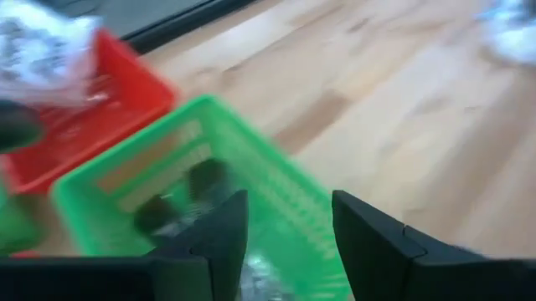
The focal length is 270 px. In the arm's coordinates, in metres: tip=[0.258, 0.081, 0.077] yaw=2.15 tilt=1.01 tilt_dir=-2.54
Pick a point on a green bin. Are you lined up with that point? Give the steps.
Green bin: at (202, 132)
Spot straight below the gripper: (289, 263)
Offset right in the image ≈ -0.063 m
Offset up in the image ≈ 0.087 m
Image right, in the arm's axes = (cos(yaw), sin(yaw)) = (cos(2.15), sin(2.15)) = (-0.547, 0.837)
Image up, in the arm's axes = (-sin(yaw), cos(yaw)) = (-0.837, -0.547)
Move = offset right × image right + offset up × image up = -0.063 × (-0.547, 0.837) + 0.087 × (-0.837, -0.547) = (-0.038, -0.100) m
Goal = tip + move = (0.258, 0.081) + (-0.038, -0.100) = (0.220, -0.019) m
Distance to move = √((-0.038)² + (-0.100)²) = 0.107 m
Lined up (within 0.02 m)? 0.107 ≥ 0.02, so no
